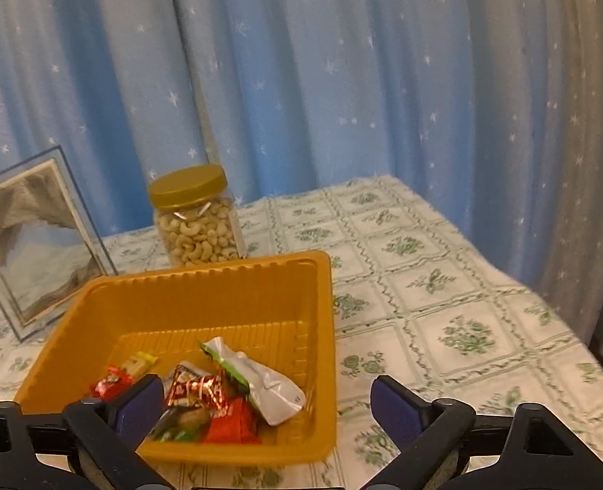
> camera to the small foil-wrapped snacks at 210,399 distance pls
11.3 in
> Along the viewing direction, how far away is the spot at 477,57?
28.1 in
> Kindly provide the distance between the spot at 388,230 and the small foil-wrapped snacks at 210,399.
13.6 in
> Depth to the spot at 388,230, please.
21.1 in
> Is the spot at 160,256 further away from the camera than the spot at 583,148? Reply YES or NO.
NO
> how far between the spot at 326,435 and the spot at 583,148
43.1 in
